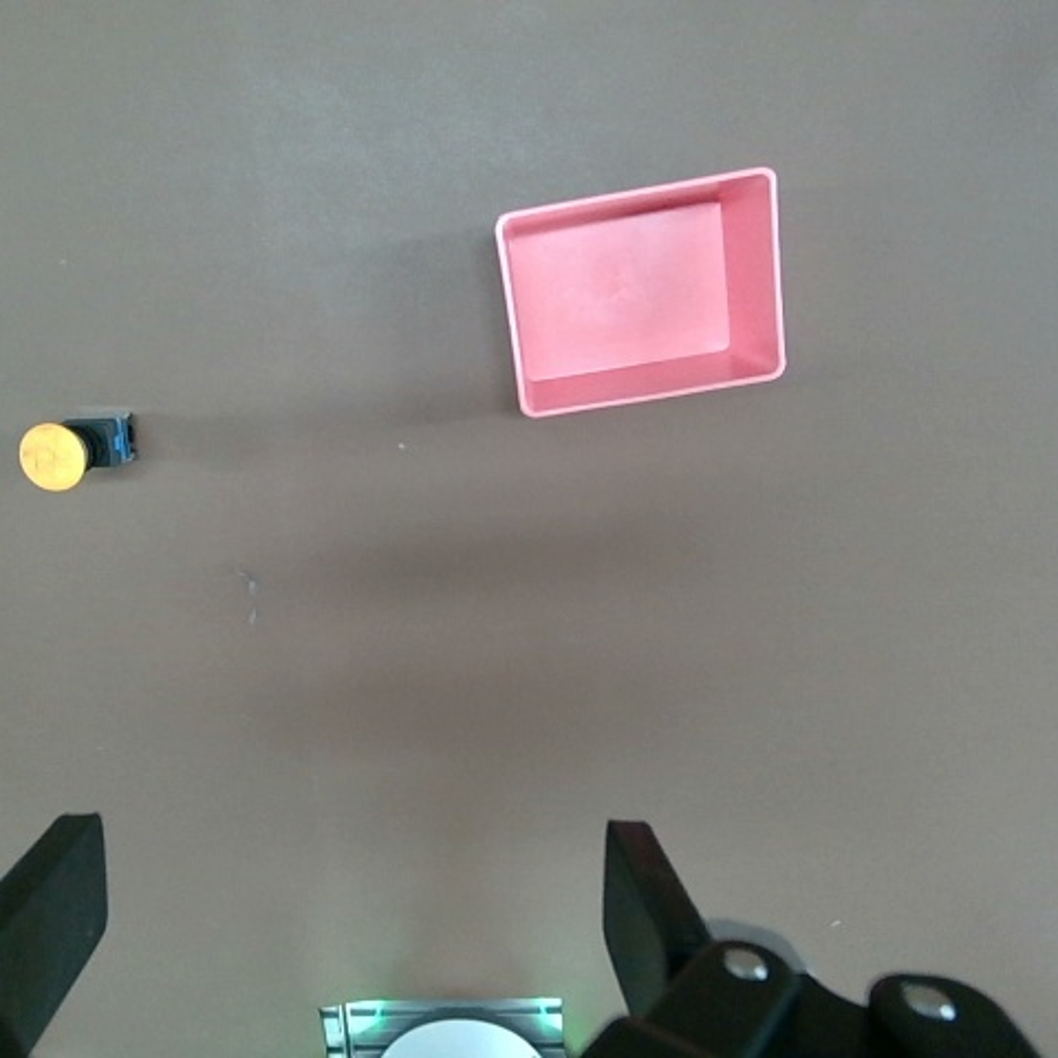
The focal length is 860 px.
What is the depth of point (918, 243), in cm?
50.6
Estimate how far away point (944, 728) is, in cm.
60.2
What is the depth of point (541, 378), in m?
0.538
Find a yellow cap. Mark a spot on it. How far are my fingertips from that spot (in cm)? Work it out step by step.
Where the fingertips would meet: at (363, 842), depth ~ 16.4 cm
Yellow cap: at (49, 452), depth ~ 48.3 cm
Forward = object depth - fingertip depth = 48.3 - 16.4 = 31.9 cm
Right of the fingertips ~ -20.0 cm
Down from the fingertips ~ -10.5 cm
Straight-line distance = sqrt(forward**2 + right**2 + down**2) = sqrt(31.9**2 + (-20.0)**2 + (-10.5)**2) = 39.1 cm
